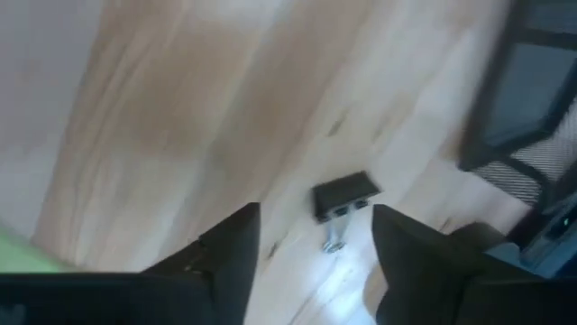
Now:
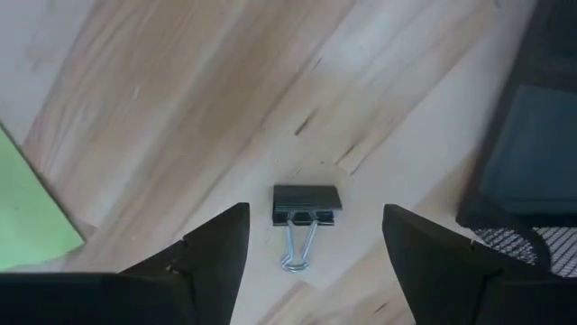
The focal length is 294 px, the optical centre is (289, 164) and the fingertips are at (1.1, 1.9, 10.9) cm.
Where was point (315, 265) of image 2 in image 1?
[351, 241]
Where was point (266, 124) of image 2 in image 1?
[301, 134]
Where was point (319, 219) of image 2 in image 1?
[356, 206]
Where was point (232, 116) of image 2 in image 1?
[267, 135]
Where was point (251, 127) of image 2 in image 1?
[289, 140]
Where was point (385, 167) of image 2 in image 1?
[406, 138]
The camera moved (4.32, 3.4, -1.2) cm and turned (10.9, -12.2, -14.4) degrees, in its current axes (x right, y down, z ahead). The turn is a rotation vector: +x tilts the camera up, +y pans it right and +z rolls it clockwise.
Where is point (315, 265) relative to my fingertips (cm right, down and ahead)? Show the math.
Same point in image 1: (351, 241)
Lens distortion: small
With the camera's turn undone = (351, 241) rotated by (-10.9, 12.2, 14.4) degrees = (395, 336)
Shift in x = 395 − 315 = 80 px
Pixels from centre = 395 − 289 = 106 px
Depth = (focal length × move right − pixels from centre × move ahead) ÷ shift = (294 × 4.32 − 106 × (-1.2)) ÷ 80 = (1270.08 − (-127.2)) ÷ 80 = 1397.28 ÷ 80 = 17.5 cm
Right of the camera = (x − centre x) × depth ÷ focal length = (315 − 289) × 17.5 ÷ 294 = 1.5 cm
Down from the camera = (y − centre y) × depth ÷ focal length = (265 − 164) × 17.5 ÷ 294 = 6.0 cm
Offset = (right, down, depth) − fingertips = (1.5, 6.0, 17.5) − (1.1, 1.9, 10.9) = (0.4, 4.1, 6.6) cm
Between the fingers? no
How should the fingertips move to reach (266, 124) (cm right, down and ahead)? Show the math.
Same point in image 1: (301, 134)
Lens distortion: small
With the camera's turn undone = (301, 134) rotated by (-10.9, 12.2, 14.4) degrees = (365, 202)
Shift in x = 365 − 266 = 99 px
Pixels from centre = 365 − 289 = 76 px
Depth = (focal length × move right − pixels from centre × move ahead) ÷ shift = (294 × 4.32 − 76 × (-1.2)) ÷ 99 = (1270.08 − (-91.2)) ÷ 99 = 1361.28 ÷ 99 = 13.8 cm
Right of the camera = (x − centre x) × depth ÷ focal length = (266 − 289) × 13.8 ÷ 294 = -1.1 cm
Down from the camera = (y − centre y) × depth ÷ focal length = (124 − 164) × 13.8 ÷ 294 = -1.9 cm
Offset = (right, down, depth) − fingertips = (-1.1, -1.9, 13.8) − (1.1, 1.9, 10.9) = (-2.2, -3.8, 2.9) cm
Between the fingers? no
